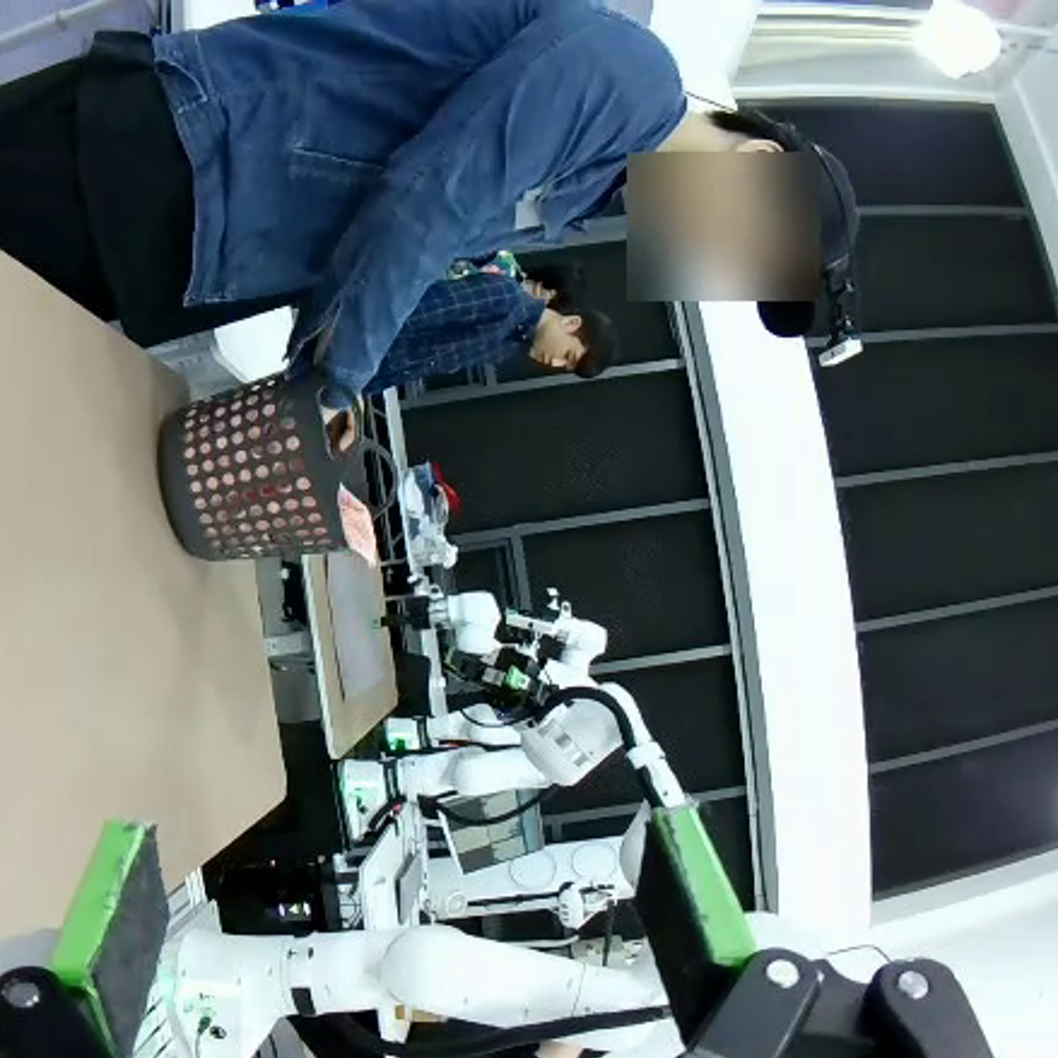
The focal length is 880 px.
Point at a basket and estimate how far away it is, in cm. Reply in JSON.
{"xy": [251, 480], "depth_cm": 95.6}
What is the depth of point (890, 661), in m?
4.064
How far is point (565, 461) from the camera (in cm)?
475.4
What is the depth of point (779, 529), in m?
4.087
